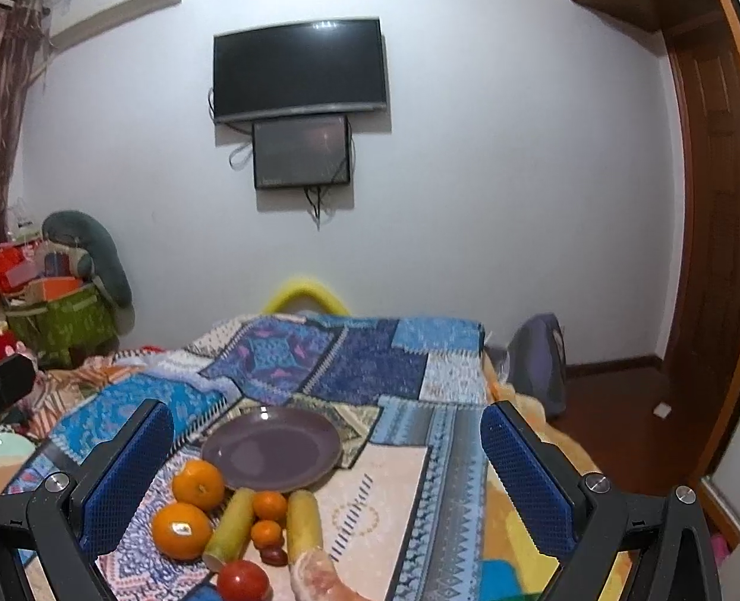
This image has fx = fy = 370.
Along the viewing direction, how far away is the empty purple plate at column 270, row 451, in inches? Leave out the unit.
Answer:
19
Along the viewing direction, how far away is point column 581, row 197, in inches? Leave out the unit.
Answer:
60
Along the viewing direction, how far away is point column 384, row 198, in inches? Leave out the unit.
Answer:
59
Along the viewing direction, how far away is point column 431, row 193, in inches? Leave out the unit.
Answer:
59
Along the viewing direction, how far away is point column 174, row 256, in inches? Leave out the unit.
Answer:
60
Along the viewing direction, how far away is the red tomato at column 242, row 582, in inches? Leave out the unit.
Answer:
9
